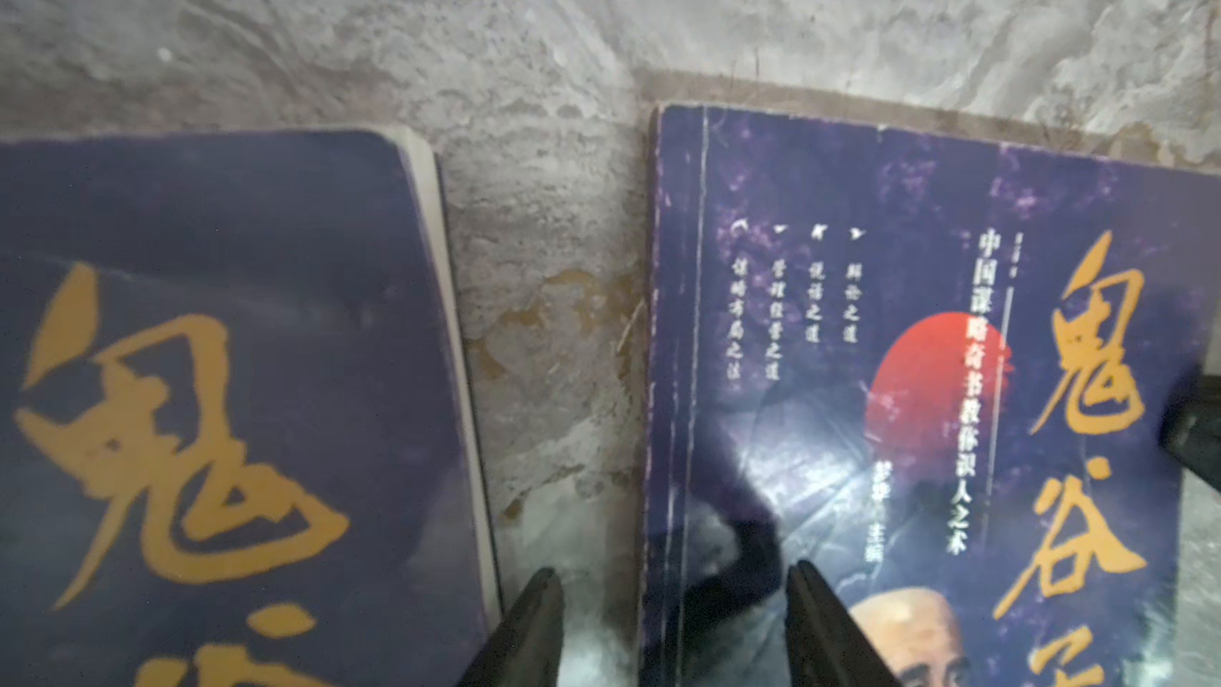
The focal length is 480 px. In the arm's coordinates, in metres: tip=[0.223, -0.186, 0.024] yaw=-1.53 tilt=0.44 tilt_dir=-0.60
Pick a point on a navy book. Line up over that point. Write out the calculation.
Navy book: at (932, 312)
Going straight down, the gripper lands at: (673, 579)
Gap right in the picture ≈ 0.057 m
Gap up in the picture ≈ 0.049 m
Picture right, in the arm's axes = (cos(yaw), sin(yaw)) = (cos(-1.53), sin(-1.53)) = (0.041, -0.999)
Picture up, in the arm's axes = (-sin(yaw), cos(yaw)) = (0.999, 0.041)
Move = gap right × picture right + gap up × picture up = 0.057 × (0.041, -0.999) + 0.049 × (0.999, 0.041) = (0.051, -0.055) m
Target = tip + move = (0.223, -0.186) + (0.051, -0.055) = (0.274, -0.241) m
Distance to move = √(0.051² + (-0.055)²) = 0.075 m
Lined up before the move (within 0.02 m)? 0.075 ≥ 0.02, so no
